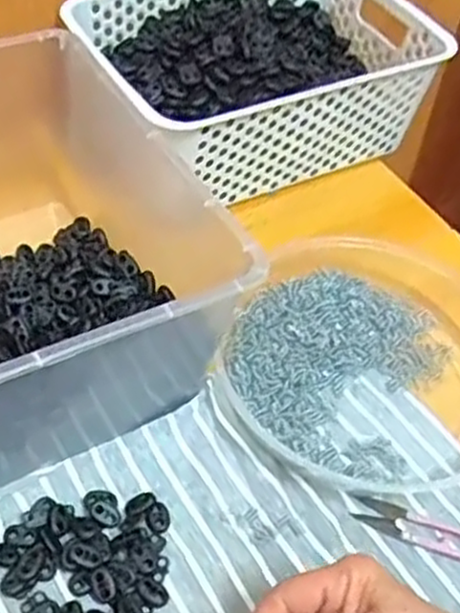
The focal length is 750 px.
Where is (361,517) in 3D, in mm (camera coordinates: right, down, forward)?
(90, 143, 505)

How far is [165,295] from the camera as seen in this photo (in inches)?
21.81

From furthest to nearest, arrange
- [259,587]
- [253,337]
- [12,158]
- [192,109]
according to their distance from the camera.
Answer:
[12,158], [192,109], [253,337], [259,587]

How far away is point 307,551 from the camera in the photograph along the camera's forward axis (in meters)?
0.482

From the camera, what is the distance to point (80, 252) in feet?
1.997

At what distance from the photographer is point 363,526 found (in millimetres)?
500

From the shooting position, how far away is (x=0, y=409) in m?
0.506

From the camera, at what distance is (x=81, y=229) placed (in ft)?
2.100

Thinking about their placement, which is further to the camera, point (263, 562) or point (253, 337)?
point (253, 337)

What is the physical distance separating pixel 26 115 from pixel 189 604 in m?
0.506

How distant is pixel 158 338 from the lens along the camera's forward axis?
572mm

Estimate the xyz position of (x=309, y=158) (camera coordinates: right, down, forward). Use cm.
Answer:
(7.1, -13.4, 71.2)

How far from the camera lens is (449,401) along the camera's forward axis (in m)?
0.583

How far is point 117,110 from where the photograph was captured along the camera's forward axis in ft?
1.972

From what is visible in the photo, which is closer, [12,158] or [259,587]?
[259,587]

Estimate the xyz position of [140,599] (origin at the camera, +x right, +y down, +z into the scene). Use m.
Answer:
(-0.055, 0.179, 0.442)

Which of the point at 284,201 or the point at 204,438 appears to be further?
the point at 284,201

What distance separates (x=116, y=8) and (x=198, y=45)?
8.5 centimetres

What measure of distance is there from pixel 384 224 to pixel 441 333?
191mm

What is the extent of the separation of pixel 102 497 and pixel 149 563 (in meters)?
0.057

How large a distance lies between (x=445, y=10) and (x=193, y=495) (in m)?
0.821

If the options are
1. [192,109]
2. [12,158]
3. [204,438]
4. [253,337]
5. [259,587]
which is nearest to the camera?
[259,587]

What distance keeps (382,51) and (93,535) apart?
0.572 meters
